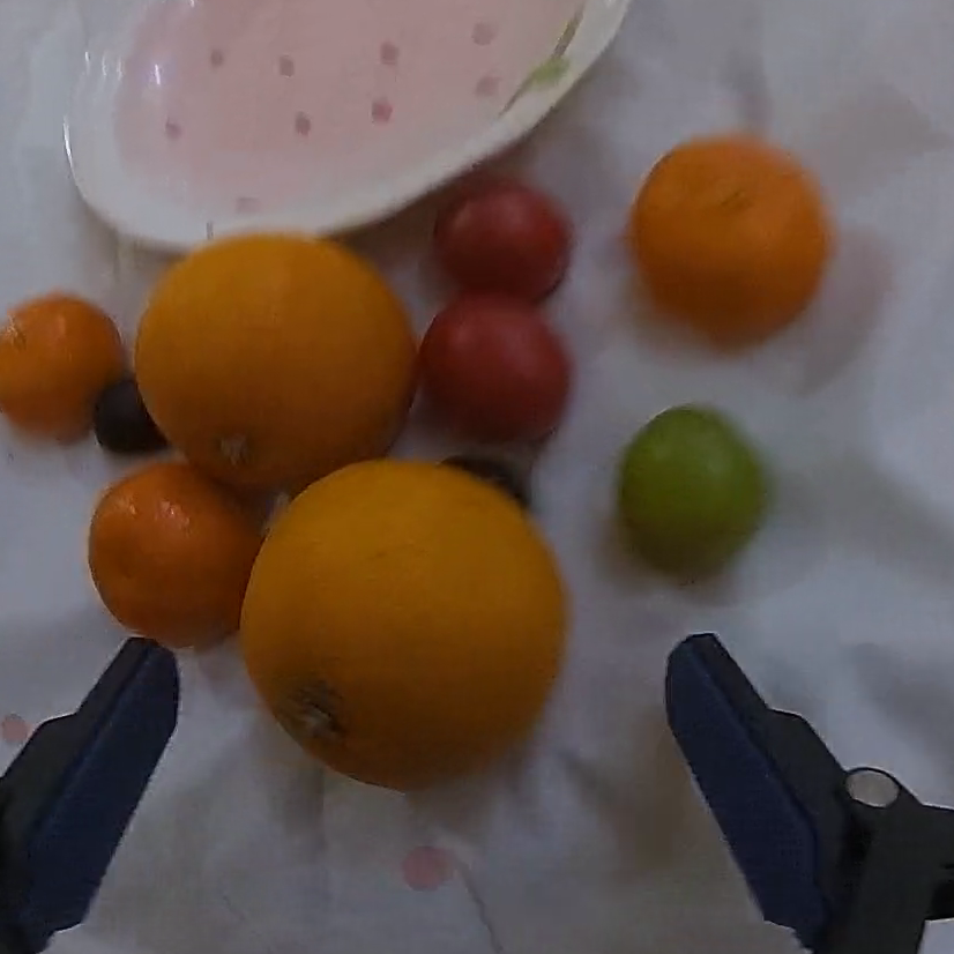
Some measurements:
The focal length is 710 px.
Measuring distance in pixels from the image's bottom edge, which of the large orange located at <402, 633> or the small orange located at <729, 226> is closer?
The large orange

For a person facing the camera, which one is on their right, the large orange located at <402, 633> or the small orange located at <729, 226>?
The large orange

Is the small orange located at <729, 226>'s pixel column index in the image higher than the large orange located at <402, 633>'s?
Yes

